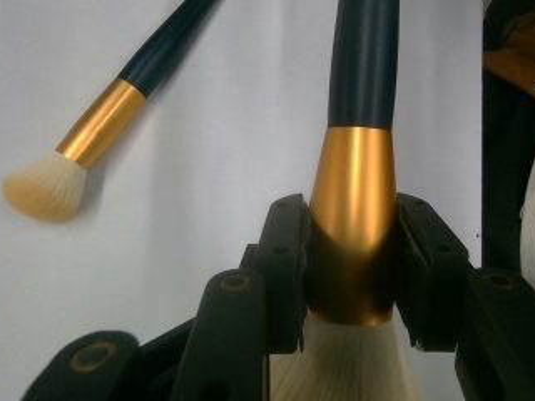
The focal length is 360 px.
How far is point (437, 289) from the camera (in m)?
0.068
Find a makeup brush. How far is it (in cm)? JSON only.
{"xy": [42, 187], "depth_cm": 15.6}
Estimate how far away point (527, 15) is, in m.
0.431
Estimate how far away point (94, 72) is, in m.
0.191
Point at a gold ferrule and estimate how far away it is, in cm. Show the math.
Location: (92, 136)
Edge pixels: (73, 159), (133, 85)
Apparent size = √((133 − 73)² + (159 − 85)²) = 95 px
Actual size ≈ 4.5 cm
Distance = focal length × actual size ÷ apparent size = 360 × 4.5 ÷ 95 = 17.1 cm
